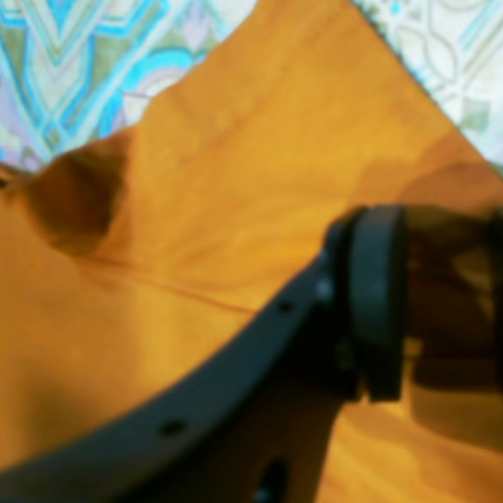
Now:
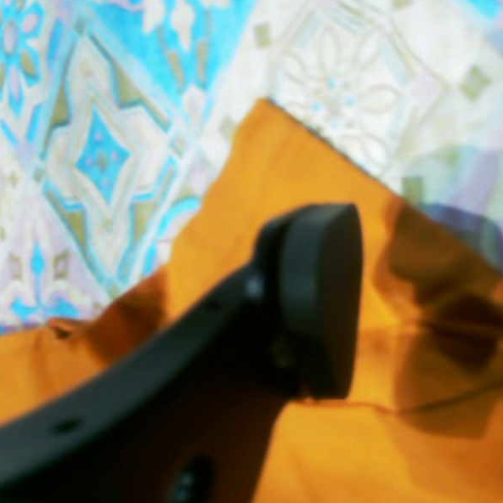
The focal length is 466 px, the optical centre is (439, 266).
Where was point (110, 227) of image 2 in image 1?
[59, 58]
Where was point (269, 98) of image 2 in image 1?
out of view
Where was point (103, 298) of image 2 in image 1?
[37, 144]
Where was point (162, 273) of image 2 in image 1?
[128, 135]
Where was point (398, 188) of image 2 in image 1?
[457, 110]
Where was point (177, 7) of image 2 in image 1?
out of view
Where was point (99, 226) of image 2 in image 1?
[43, 53]
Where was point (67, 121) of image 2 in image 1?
out of view
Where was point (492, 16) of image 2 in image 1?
out of view
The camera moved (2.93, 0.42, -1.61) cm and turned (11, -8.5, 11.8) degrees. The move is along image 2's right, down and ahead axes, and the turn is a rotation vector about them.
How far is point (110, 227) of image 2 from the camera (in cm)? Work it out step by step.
Same point in image 1: (59, 58)
Lens distortion: small
With the camera's turn undone = (59, 58) rotated by (-11, 8.5, -11.8) degrees = (156, 235)
Shift in x = 156 - 110 = 46 px
Pixels from centre = 156 - 439 = -283 px
Depth = (focal length * move right - pixels from centre * move ahead) / shift = (466 * 2.93 - (-283) * (-1.61)) / 46 = (1365.38 - 455.63) / 46 = 909.75 / 46 = 19.8 cm
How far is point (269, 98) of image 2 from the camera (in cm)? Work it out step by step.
Same point in image 1: out of view, so can't triangulate
Depth by eye: about 15.7 cm
